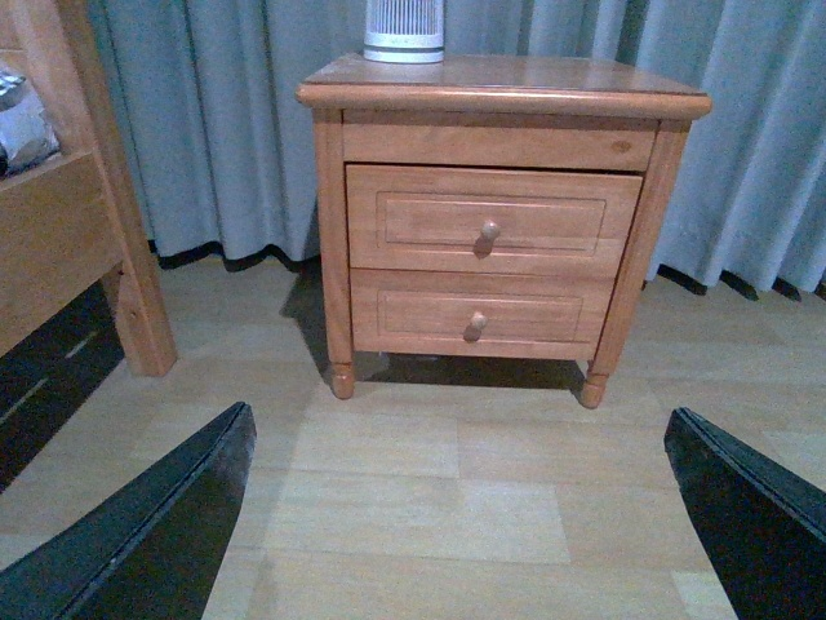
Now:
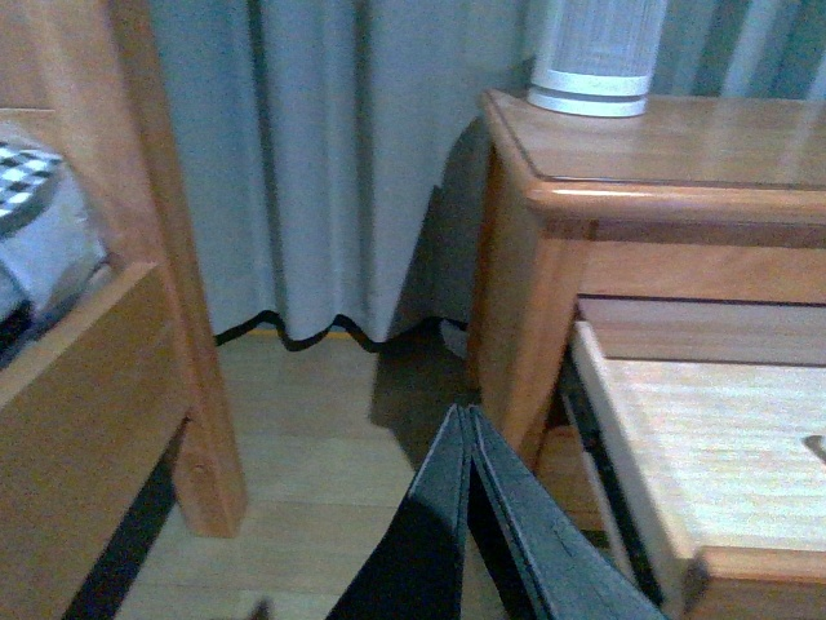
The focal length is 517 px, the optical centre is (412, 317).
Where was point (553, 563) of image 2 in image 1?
on the gripper
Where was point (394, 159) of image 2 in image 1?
hidden
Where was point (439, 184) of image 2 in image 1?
hidden
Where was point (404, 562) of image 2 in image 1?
on the gripper
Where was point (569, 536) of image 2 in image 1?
on the gripper
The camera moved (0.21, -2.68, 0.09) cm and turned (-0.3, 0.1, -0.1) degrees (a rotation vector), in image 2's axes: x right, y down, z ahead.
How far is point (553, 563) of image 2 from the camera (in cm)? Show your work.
Same point in image 1: it moves with the camera, so can't triangulate
Depth by eye ≈ 6.2 cm
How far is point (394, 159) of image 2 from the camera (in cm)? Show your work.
Same point in image 1: hidden, so can't triangulate
Depth by eye ≈ 80.4 cm
